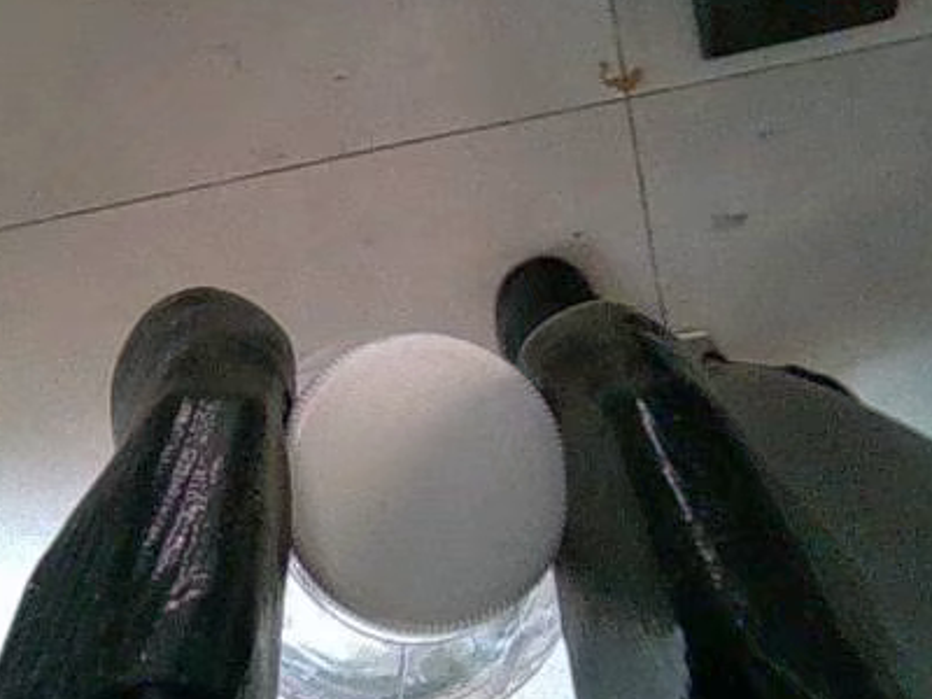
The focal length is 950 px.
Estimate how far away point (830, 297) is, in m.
0.611
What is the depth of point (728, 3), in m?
0.567
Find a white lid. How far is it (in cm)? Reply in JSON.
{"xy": [427, 471], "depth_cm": 8.5}
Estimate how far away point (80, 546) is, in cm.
6.5
